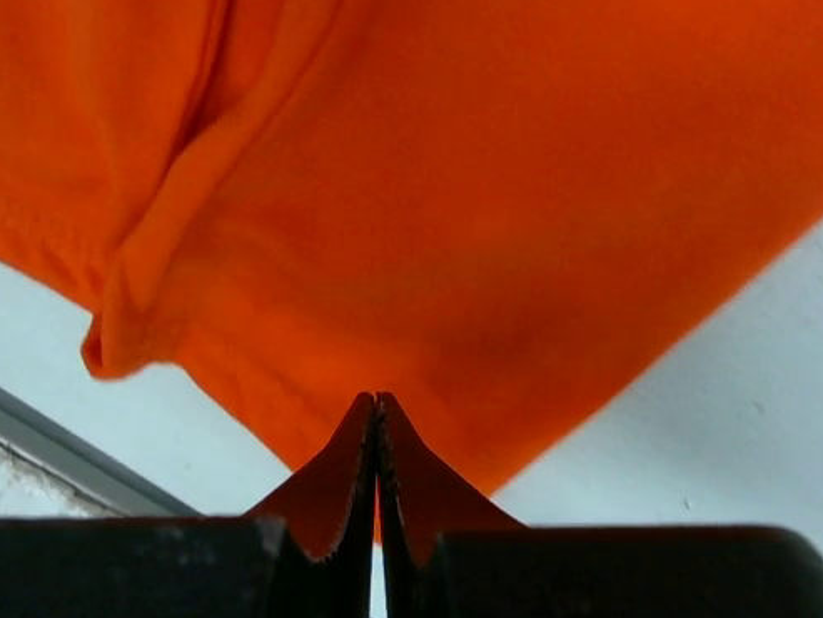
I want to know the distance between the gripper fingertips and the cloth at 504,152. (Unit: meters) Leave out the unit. 0.059
